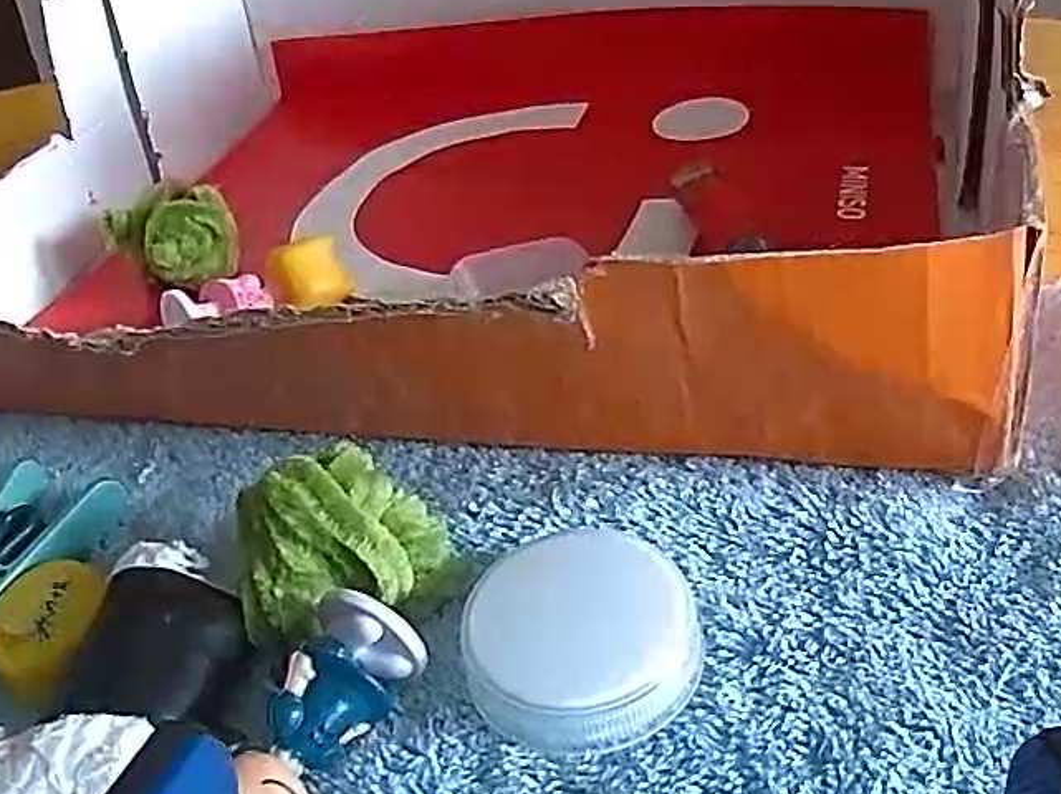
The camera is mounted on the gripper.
quick check: the round container at (581,634) or the teal clip at (20,528) closer to cam?

round container

For the round container at (581,634), is its width over 2 centimetres? Return a boolean.

true

